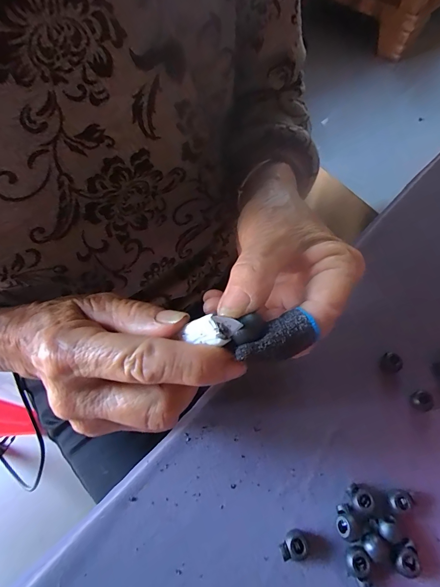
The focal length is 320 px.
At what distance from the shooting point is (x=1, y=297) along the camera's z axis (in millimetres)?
214

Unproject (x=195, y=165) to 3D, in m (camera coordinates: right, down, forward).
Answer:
(-0.017, -0.088, 0.217)

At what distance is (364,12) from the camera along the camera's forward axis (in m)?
1.36

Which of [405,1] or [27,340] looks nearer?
[27,340]

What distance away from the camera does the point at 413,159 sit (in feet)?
4.16

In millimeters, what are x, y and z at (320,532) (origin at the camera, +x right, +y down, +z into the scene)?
(66, 158, 208)

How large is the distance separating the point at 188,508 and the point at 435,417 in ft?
0.65

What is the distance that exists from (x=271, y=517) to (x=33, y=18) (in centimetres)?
29.5

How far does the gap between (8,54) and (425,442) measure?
0.33 meters

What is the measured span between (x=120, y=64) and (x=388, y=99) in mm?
1571

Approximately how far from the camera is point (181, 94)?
184mm

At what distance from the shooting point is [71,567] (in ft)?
0.65

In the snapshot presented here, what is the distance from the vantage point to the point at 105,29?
0.474 ft

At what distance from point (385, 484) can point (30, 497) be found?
40.59 inches

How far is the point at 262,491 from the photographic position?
220 mm

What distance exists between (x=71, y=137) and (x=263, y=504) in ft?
0.83

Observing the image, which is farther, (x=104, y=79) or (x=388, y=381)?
(x=388, y=381)

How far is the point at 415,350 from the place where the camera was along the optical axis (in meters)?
0.27

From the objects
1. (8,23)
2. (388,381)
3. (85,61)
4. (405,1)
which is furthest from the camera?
(405,1)

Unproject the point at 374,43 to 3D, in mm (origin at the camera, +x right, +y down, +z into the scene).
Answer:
(671, -1082, 1368)

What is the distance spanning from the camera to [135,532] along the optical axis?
0.21m

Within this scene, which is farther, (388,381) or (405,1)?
(405,1)

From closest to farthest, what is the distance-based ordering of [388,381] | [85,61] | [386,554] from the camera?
[85,61], [386,554], [388,381]
